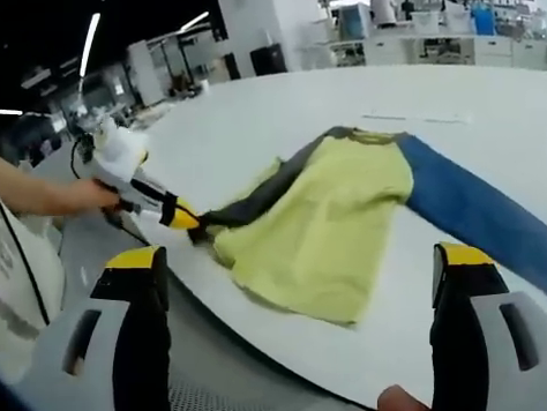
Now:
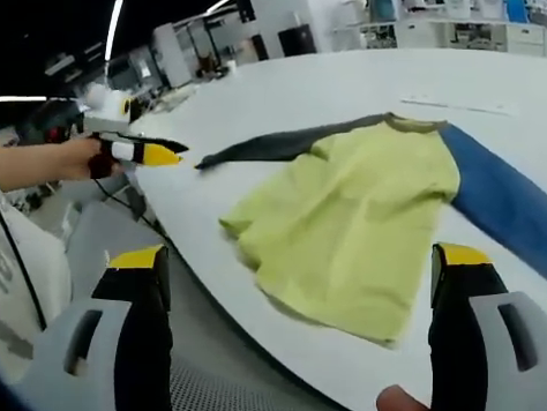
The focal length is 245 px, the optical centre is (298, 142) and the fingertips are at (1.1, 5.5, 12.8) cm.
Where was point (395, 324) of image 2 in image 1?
[355, 307]
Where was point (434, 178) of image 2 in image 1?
[389, 182]
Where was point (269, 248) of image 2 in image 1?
[242, 247]
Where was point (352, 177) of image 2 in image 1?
[314, 183]
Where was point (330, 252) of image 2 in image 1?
[295, 247]
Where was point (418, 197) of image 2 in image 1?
[374, 200]
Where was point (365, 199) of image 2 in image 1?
[325, 202]
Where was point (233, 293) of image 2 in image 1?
[209, 288]
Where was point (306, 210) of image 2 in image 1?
[273, 213]
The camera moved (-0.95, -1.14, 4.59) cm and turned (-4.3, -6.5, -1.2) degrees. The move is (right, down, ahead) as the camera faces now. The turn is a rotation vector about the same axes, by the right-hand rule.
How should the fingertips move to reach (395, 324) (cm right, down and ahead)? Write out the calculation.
Match in image 1: (355, 307)
Lens distortion: too large to triangulate
Depth ≈ 17.2 cm
Right of the camera ≈ 9.3 cm
Down from the camera ≈ 17.4 cm
From the fingertips = (right, down, depth) - fingertips = (9.3, 17.4, 17.2) - (1.1, 5.5, 12.8) = (8.2, 11.9, 4.4) cm
Between the fingers? no
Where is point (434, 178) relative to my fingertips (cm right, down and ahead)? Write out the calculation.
Match in image 1: (389, 182)
Lens distortion: too large to triangulate
Depth ≈ 31.2 cm
Right of the camera ≈ 19.7 cm
Down from the camera ≈ 5.2 cm
From the fingertips = (right, down, depth) - fingertips = (19.7, 5.2, 31.2) - (1.1, 5.5, 12.8) = (18.6, -0.3, 18.4) cm
Between the fingers? no
